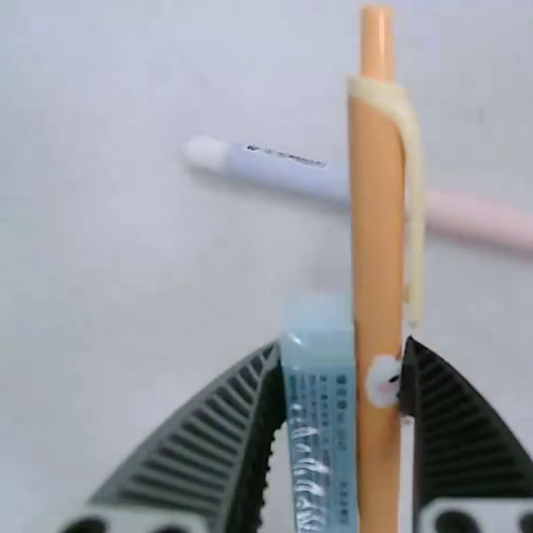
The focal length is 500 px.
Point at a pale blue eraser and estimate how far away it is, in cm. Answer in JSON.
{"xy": [317, 344], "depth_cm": 11.3}
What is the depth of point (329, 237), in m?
0.193
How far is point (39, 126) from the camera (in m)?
0.191
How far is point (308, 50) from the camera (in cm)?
17.5
